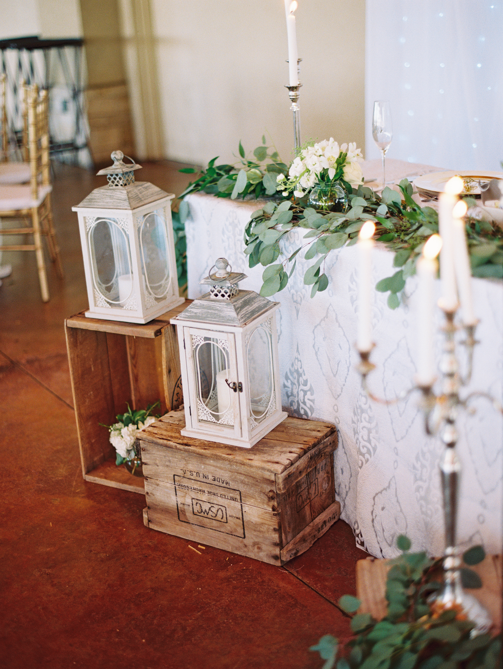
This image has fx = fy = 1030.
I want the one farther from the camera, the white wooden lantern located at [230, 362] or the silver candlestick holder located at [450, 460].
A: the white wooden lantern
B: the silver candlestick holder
A
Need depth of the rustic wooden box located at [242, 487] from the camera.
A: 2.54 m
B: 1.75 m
A
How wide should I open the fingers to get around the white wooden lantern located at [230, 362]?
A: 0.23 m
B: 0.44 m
A
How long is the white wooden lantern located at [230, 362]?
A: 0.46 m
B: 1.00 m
A
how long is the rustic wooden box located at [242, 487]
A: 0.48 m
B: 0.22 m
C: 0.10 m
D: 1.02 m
A
